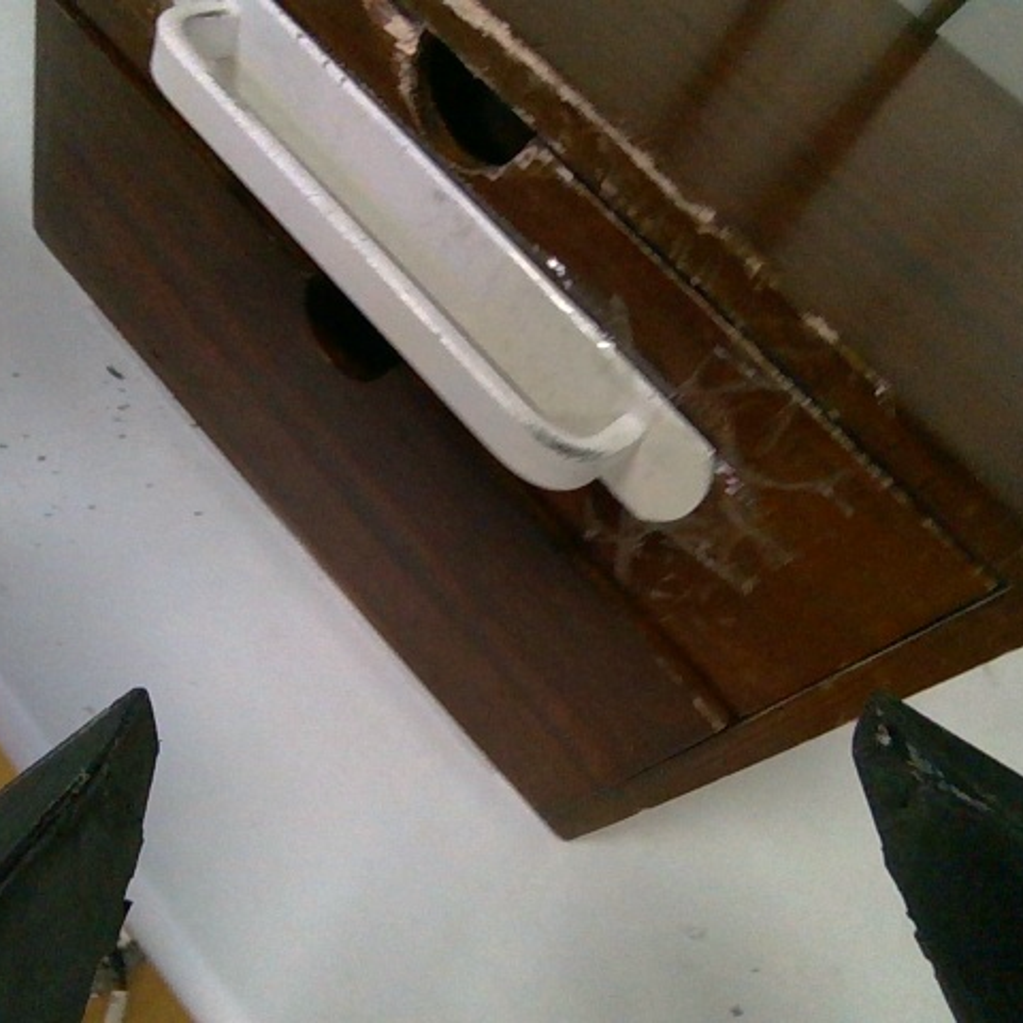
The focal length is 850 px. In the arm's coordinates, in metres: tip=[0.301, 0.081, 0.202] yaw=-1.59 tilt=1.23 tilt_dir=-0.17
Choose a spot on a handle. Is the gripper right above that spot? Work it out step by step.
Handle: pixel (420, 256)
Going straight down, the gripper lands at: (171, 1001)
Offset right in the image ~ 0.006 m
Offset up in the image ~ 0.148 m
Image right, in the arm's axes = (cos(yaw), sin(yaw)) = (cos(-1.59), sin(-1.59)) = (-0.019, -1.000)
Image up, in the arm's axes = (-sin(yaw), cos(yaw)) = (1.000, -0.019)
Move = offset right * image right + offset up * image up = 0.006 * (-0.019, -1.000) + 0.148 * (1.000, -0.019) = (0.148, -0.009) m
Target = tip + move = (0.301, 0.081) + (0.148, -0.009) = (0.449, 0.072) m
Length of the move = sqrt(0.148**2 + (-0.009)**2) = 0.148 m
Lined up (within 0.02 m)? 0.148 >= 0.02, so no
